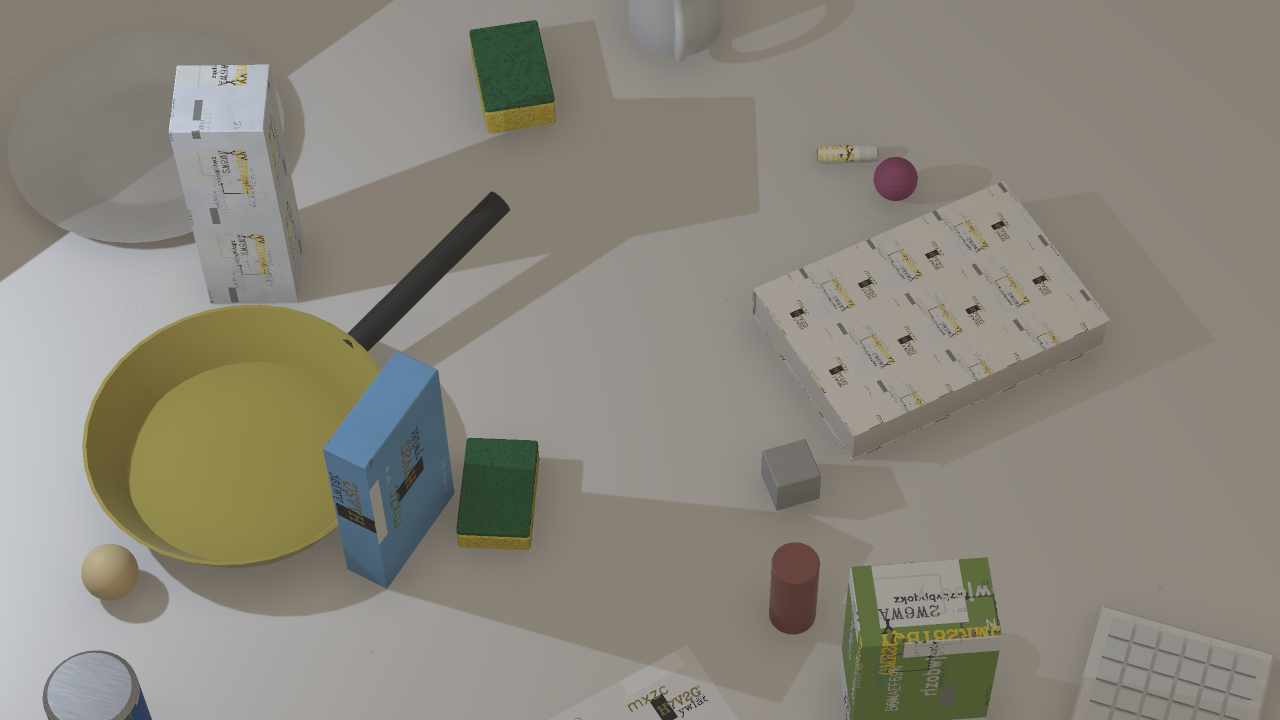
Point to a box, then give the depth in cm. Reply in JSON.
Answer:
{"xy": [390, 469], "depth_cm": 193.4}

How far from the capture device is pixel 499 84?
2.270 meters

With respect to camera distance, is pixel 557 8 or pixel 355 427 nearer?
pixel 355 427

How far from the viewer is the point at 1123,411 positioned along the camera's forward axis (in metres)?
2.113

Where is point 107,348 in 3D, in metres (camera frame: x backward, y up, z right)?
(-2.161, 0.009, -0.430)

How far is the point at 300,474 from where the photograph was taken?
6.840ft

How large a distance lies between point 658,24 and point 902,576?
2.127 ft

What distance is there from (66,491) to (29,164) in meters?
0.324

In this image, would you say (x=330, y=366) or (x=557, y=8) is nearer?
(x=330, y=366)

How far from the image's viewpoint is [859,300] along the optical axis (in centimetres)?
213.5

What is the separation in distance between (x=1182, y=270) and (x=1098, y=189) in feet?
0.343

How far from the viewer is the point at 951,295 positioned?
213.6cm

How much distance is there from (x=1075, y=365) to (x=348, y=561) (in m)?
0.598

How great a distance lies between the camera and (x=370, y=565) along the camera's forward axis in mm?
2011

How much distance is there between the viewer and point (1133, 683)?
77.00 inches

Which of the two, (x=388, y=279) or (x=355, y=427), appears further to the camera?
(x=388, y=279)

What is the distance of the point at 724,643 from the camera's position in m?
1.999

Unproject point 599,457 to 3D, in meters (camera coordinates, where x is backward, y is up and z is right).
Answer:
(-2.095, -0.076, -0.032)
